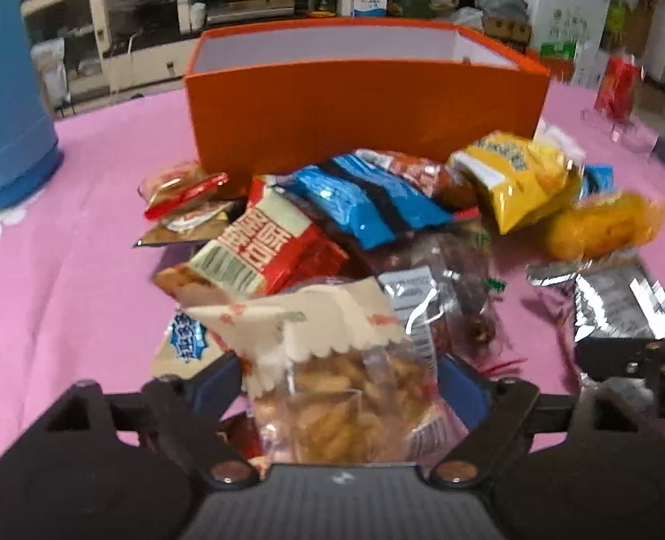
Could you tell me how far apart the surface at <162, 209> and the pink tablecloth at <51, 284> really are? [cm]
11.1
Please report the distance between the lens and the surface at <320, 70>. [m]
0.221
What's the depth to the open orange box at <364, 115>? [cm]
25.1
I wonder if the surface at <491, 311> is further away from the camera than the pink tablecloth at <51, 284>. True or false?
false
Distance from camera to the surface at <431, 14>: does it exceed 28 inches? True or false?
true
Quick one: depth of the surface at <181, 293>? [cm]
17.3
